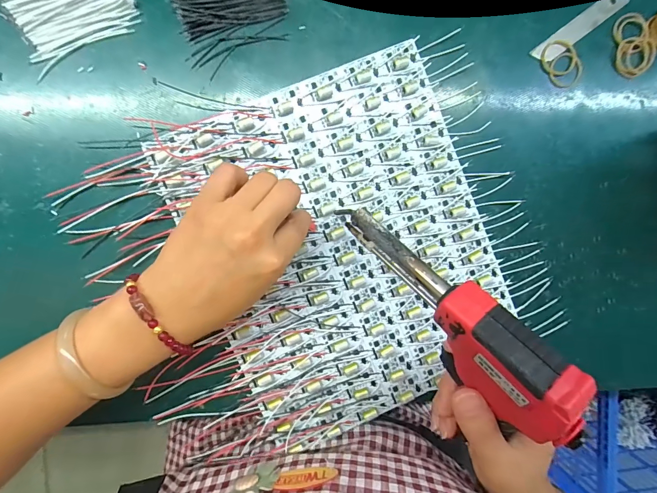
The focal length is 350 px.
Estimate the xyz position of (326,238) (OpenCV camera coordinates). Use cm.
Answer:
(-0.2, -0.7, 30.3)

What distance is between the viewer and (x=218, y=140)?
28.7 centimetres

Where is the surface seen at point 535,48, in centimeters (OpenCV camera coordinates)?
(18.4, -17.7, 31.2)

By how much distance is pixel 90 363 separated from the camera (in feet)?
0.68

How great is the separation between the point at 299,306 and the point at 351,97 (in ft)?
0.60

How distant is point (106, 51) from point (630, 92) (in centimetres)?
45.6

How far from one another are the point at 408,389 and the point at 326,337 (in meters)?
0.09

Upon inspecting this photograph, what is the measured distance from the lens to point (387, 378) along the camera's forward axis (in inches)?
12.31

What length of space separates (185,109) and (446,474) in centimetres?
34.2

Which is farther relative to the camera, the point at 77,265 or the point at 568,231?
the point at 568,231

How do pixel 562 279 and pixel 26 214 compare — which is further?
pixel 562 279

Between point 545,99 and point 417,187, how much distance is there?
0.461 feet

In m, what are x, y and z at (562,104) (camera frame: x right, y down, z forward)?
(0.210, -0.127, 0.315)

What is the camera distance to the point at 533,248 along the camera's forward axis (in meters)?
0.32

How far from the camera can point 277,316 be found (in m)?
0.29

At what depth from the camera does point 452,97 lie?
305mm

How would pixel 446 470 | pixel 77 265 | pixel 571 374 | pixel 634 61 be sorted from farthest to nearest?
pixel 634 61 → pixel 77 265 → pixel 446 470 → pixel 571 374

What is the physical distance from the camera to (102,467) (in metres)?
1.01

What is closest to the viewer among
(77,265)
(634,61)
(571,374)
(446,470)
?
(571,374)

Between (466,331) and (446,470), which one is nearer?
(466,331)

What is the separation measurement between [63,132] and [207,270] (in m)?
0.18

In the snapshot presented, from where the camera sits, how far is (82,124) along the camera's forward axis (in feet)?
0.92

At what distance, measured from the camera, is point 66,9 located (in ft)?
0.87
